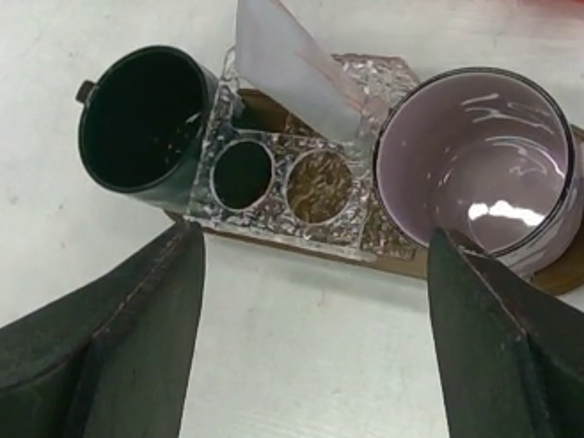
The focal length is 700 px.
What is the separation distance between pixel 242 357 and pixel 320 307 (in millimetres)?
63

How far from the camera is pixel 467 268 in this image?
0.368 ft

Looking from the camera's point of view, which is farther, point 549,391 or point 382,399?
point 382,399

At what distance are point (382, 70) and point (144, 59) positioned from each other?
15.1 centimetres

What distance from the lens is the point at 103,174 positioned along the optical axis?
40.4 centimetres

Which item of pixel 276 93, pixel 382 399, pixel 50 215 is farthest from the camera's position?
pixel 50 215

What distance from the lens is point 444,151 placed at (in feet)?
1.177

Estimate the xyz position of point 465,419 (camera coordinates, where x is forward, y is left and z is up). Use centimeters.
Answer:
(11.1, -2.7, -3.1)

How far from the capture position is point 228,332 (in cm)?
47.1

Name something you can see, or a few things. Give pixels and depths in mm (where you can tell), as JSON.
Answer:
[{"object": "clear holder", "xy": [295, 181]}, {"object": "dark green mug", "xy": [144, 121], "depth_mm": 447}, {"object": "translucent pink mug", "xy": [481, 172], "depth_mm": 373}]

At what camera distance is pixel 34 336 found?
3.46 inches

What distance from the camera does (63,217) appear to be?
55.9cm

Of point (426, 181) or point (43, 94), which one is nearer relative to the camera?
point (426, 181)

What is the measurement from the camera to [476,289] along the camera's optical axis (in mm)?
103

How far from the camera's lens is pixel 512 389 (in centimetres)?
8.3

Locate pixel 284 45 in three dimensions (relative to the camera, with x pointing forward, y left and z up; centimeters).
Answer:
(28.3, 0.3, 7.2)

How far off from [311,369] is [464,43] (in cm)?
22.5

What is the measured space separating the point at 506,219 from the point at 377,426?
0.469ft
